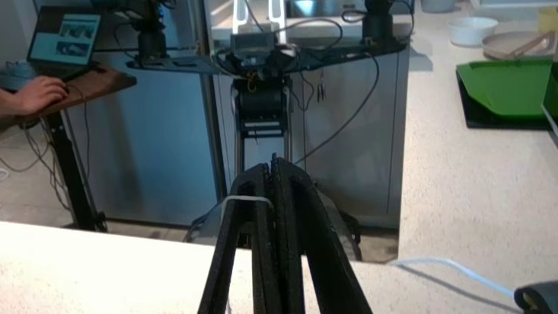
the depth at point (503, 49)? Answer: 1177 millimeters.
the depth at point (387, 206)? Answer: 1687 millimeters.
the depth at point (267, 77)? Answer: 1320 millimeters.
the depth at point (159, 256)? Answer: 599 millimeters.
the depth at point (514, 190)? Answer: 683 millimeters.
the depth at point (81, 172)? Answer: 1616 millimeters.
